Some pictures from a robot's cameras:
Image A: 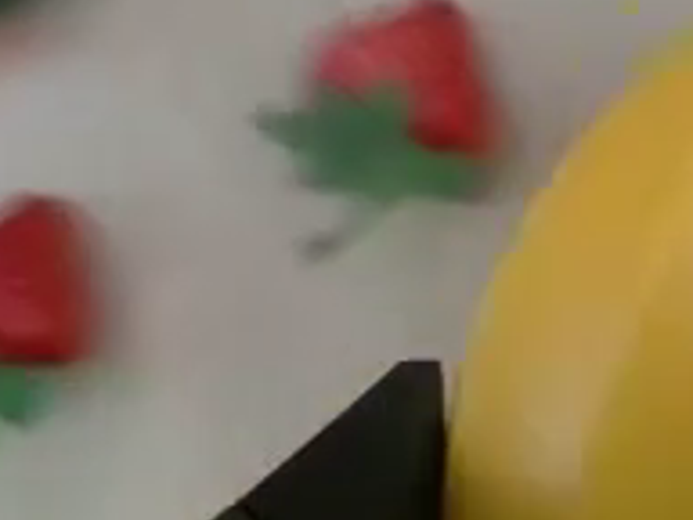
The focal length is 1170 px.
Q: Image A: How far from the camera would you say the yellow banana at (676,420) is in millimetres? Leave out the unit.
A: 74
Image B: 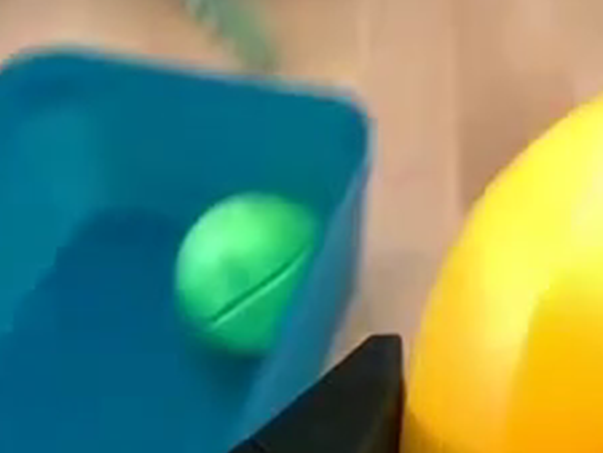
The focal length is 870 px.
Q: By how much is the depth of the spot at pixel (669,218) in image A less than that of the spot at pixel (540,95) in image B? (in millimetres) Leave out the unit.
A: 290
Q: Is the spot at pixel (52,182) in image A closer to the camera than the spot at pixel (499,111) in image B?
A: yes
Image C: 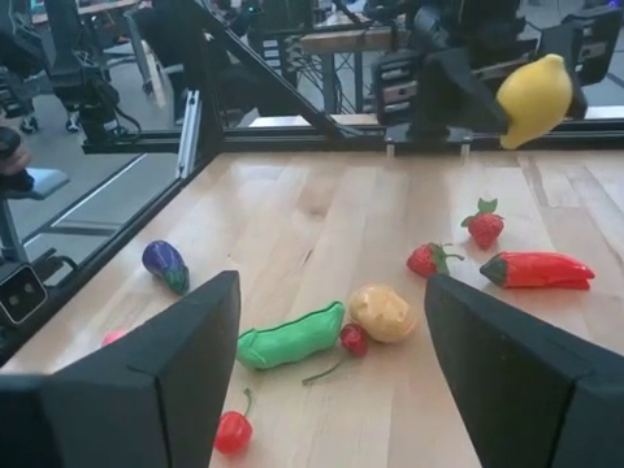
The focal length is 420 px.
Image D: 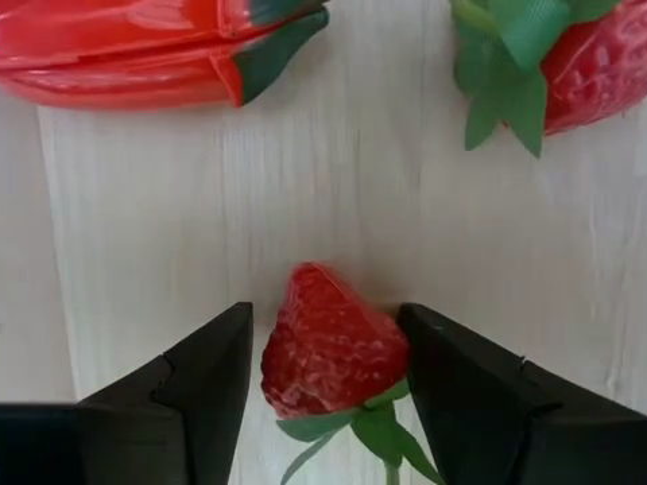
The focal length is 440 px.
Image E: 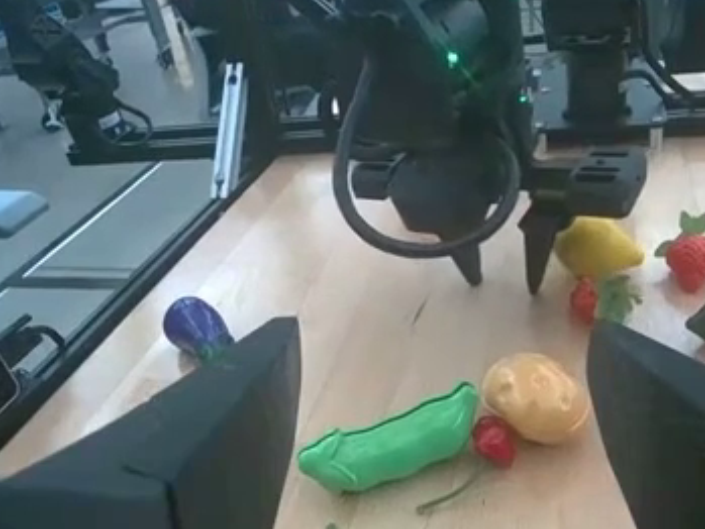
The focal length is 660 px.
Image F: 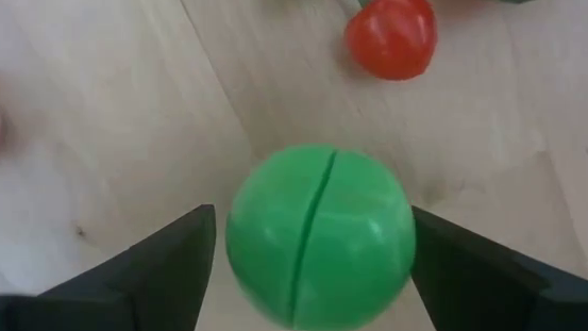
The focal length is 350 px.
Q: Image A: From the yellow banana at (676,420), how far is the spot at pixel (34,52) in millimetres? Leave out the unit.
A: 194
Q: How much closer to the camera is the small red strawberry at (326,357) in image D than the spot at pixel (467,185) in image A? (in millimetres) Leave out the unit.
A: 131
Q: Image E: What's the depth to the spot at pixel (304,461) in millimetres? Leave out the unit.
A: 321
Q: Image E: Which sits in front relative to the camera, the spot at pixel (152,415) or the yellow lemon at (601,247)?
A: spot at pixel (152,415)
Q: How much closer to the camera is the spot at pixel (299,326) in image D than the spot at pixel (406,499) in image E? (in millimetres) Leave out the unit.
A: 232
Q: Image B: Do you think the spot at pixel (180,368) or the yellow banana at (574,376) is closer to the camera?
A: yellow banana at (574,376)
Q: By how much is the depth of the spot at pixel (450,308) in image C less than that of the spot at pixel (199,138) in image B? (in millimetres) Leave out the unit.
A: 205
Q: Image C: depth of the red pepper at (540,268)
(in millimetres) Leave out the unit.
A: 365
